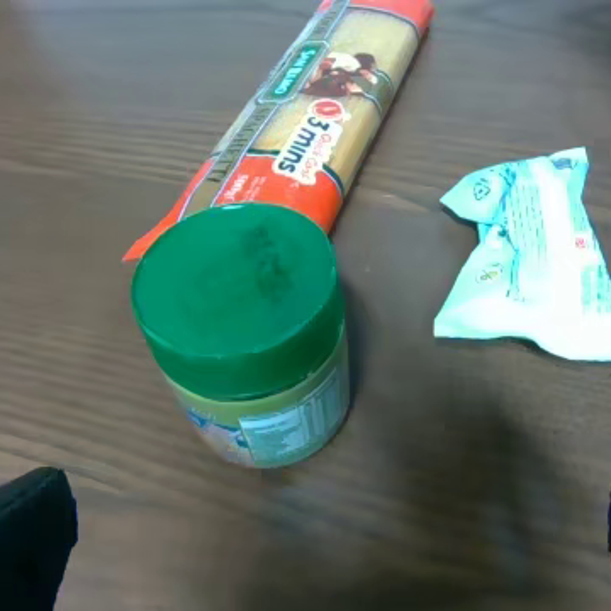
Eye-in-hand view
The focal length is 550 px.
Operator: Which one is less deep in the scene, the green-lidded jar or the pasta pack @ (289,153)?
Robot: The green-lidded jar
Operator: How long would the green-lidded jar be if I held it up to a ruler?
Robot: About 9.7 centimetres
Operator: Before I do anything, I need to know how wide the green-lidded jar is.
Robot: About 5.9 centimetres
